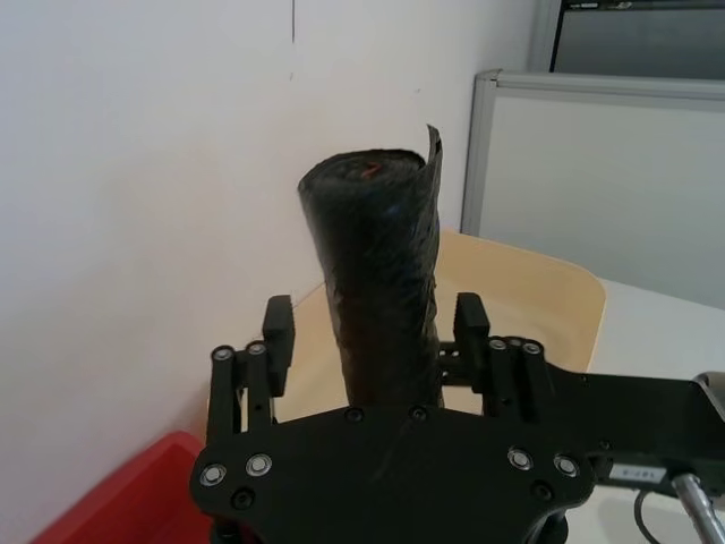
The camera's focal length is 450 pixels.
100 centimeters — is point (659, 329) closer than that to the camera? Reply YES or NO.
YES.

20 centimeters — is point (320, 451) closer than that to the camera? Reply YES or NO.
YES.

200 centimeters — is point (654, 236) closer than that to the camera? Reply YES or NO.
YES.

80 centimeters — is point (307, 20) closer than that to the camera? Reply YES or NO.
YES.

30 centimeters — is point (107, 92) closer than that to the camera? Reply YES or NO.
YES.

50 centimeters — is point (99, 465) closer than that to the camera? Reply YES or NO.
YES.

what is distance between point (654, 236) and point (127, 456)
Report lengths in cm.
80.9

